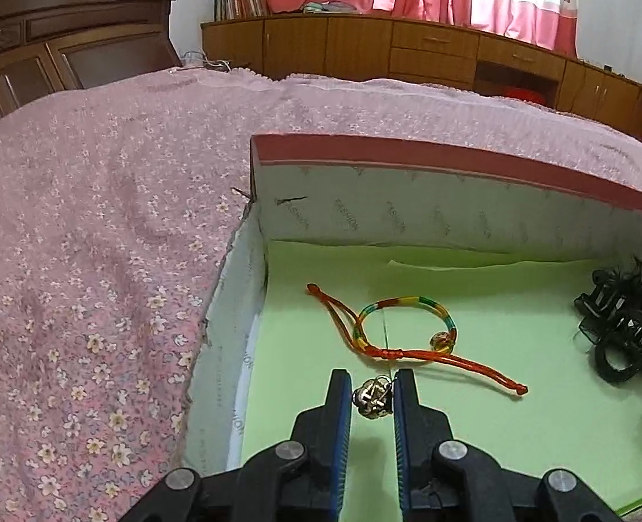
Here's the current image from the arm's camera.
In camera coordinates, point (x=374, y=179) has a depth of 17.2cm.
The camera sees point (x=255, y=380) at a depth of 15.4cm.
Point (x=157, y=138) has a depth from the camera of 40.4cm.
Point (x=510, y=176) is at a depth of 16.4cm.
The nearer to the camera, of point (x=492, y=159) and point (x=620, y=48), is point (x=492, y=159).
